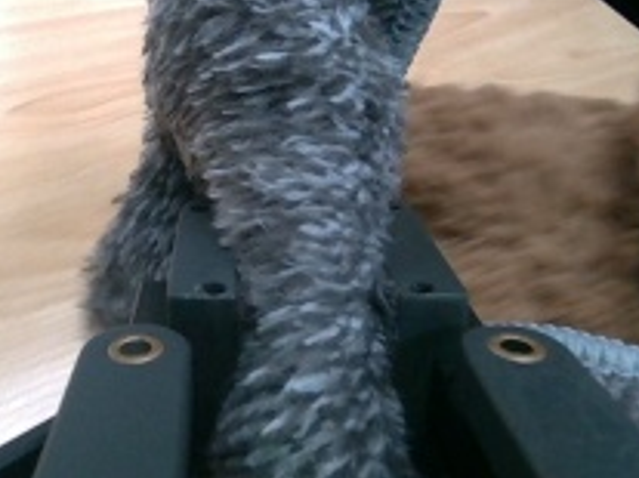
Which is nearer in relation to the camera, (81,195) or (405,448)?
(405,448)

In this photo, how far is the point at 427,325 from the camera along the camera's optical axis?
0.088 m

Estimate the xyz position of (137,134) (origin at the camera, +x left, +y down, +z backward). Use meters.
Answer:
(0.072, -0.041, -0.260)

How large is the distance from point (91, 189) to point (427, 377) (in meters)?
0.176

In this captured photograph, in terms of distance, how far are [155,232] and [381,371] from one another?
0.054 metres

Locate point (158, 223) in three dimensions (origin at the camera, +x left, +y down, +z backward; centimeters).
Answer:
(2.9, -0.3, -11.9)

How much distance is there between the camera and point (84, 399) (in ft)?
0.217

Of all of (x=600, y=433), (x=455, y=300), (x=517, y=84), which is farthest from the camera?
(x=517, y=84)

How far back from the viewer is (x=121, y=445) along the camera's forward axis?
0.196ft

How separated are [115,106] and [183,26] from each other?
171 millimetres

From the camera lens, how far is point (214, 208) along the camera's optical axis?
0.100 m

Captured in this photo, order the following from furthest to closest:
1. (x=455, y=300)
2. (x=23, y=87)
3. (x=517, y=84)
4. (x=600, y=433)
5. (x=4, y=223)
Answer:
(x=517, y=84) > (x=23, y=87) > (x=4, y=223) > (x=455, y=300) > (x=600, y=433)

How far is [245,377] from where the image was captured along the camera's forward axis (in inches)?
3.28

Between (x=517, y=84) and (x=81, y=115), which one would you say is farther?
(x=517, y=84)

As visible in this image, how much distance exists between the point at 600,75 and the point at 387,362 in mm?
431

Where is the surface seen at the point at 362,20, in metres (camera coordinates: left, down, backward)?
(-0.007, -0.035, -0.109)

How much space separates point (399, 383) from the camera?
88 millimetres

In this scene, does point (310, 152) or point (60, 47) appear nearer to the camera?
point (310, 152)

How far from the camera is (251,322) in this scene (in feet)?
0.285

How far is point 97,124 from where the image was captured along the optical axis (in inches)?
10.02

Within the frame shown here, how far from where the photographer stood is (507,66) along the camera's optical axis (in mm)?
419

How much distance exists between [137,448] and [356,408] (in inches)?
1.15

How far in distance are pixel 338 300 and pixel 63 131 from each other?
0.193 m
